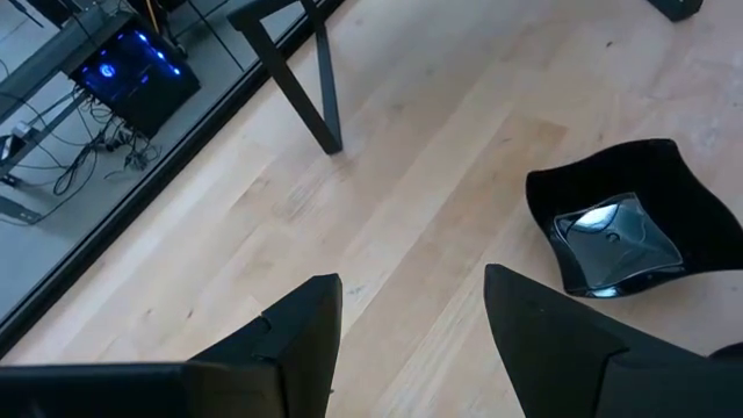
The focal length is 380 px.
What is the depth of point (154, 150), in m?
2.129
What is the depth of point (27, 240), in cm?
215.6
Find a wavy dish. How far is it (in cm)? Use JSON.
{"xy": [628, 232], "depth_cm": 23.7}
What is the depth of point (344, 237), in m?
0.313
